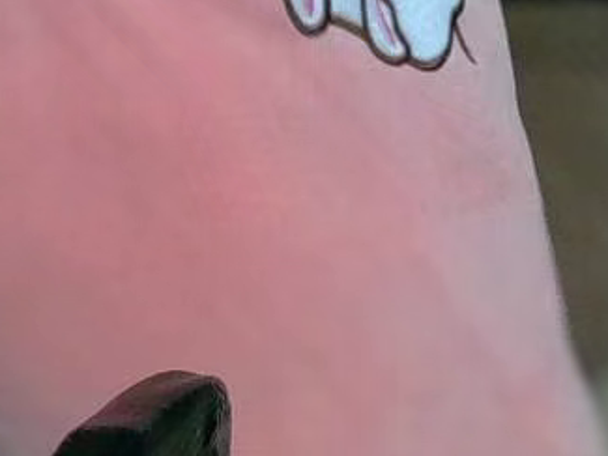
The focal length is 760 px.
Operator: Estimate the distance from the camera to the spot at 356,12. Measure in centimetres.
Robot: The camera is 23.8 cm from the spot at 356,12.
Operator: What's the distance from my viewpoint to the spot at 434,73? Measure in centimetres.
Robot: Maybe 25.2 cm.
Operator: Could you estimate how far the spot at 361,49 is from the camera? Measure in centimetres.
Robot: Looks like 23.7 cm.
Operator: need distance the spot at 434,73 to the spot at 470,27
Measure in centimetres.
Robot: Around 2.8 cm.
